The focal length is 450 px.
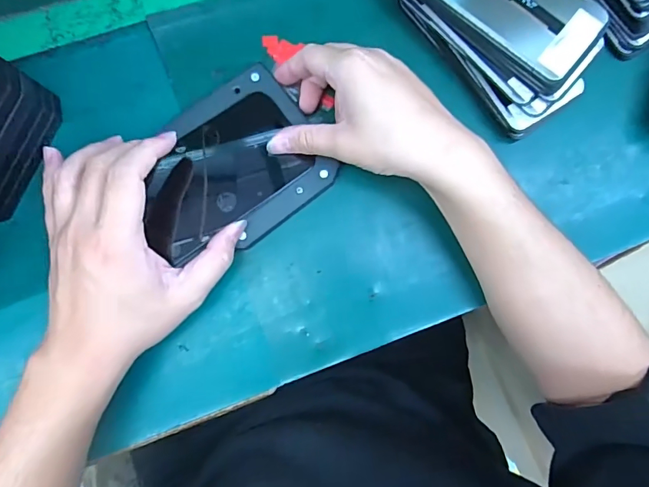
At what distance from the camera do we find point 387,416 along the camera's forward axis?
0.424m

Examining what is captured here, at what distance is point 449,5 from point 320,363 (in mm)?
288

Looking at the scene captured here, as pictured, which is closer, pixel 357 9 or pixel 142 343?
pixel 142 343

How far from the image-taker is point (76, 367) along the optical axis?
295 mm

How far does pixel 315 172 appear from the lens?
0.353m

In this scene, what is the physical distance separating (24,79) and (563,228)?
0.416m

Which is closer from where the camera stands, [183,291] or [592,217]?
[183,291]

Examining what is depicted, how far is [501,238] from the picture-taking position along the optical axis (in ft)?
0.971

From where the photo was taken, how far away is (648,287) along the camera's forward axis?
0.410 metres

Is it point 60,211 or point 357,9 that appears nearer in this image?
point 60,211

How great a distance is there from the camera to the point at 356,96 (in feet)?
0.967

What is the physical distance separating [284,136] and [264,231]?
7.3cm

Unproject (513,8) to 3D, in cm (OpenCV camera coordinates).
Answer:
(14.3, -17.7, 32.5)

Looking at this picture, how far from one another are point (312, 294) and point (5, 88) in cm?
24.5

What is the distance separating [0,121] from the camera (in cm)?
31.2

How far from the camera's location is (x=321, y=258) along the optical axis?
35.8cm

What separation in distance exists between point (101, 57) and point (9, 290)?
0.676 feet

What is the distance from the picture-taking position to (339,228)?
0.359 meters

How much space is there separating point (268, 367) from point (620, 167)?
0.331m

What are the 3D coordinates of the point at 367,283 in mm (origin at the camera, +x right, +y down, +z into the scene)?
(36, 32, 362)

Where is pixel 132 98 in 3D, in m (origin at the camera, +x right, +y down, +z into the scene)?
(-0.150, -0.114, 0.367)
